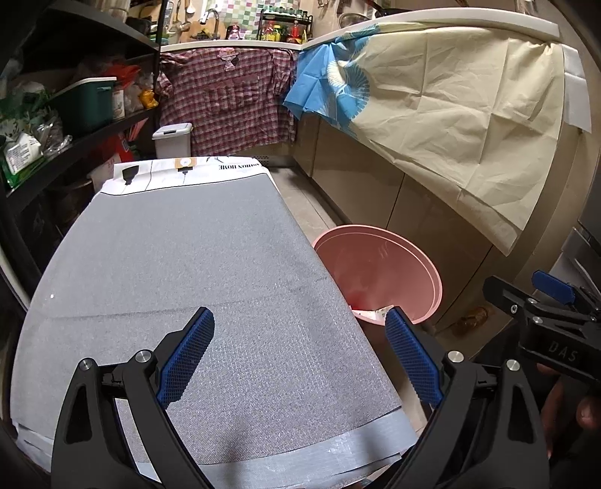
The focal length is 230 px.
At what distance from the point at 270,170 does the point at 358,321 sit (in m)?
1.29

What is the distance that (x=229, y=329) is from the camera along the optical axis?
0.22 metres

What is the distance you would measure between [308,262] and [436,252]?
1.129ft

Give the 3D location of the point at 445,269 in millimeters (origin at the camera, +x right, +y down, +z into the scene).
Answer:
(323, 53, 444)

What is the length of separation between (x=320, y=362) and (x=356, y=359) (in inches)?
1.32

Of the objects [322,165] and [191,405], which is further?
[322,165]

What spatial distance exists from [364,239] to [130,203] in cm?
51.2

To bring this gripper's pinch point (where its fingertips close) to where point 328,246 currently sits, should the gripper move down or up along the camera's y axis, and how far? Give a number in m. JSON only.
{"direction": "up", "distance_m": 0.033}

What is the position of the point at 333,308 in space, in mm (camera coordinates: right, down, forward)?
(35, 68, 242)

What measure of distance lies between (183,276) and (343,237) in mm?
316

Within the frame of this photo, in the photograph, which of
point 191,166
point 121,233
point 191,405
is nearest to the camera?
point 191,405

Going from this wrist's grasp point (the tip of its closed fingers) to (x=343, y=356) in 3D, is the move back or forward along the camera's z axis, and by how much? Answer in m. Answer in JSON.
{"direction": "forward", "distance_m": 0.070}

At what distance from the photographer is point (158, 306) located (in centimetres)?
22.3

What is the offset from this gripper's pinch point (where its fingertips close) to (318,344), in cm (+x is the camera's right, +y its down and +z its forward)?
(1.7, 6.4, 8.4)

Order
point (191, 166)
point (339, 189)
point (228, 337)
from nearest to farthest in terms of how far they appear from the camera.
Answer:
point (228, 337) → point (191, 166) → point (339, 189)

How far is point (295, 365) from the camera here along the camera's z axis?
196mm

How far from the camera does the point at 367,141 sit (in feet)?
1.85

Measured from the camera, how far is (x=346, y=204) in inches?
33.26

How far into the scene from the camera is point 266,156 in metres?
1.39

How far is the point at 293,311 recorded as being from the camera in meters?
0.25

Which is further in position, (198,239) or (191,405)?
(198,239)

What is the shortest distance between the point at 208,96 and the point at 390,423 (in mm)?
1406

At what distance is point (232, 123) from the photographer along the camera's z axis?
3.735 ft

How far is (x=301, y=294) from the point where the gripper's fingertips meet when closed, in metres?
0.13

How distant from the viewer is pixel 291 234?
1.129ft

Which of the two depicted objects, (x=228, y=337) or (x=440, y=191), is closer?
(x=228, y=337)

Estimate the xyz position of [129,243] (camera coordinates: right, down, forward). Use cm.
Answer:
(-27.3, -0.3, 29.5)
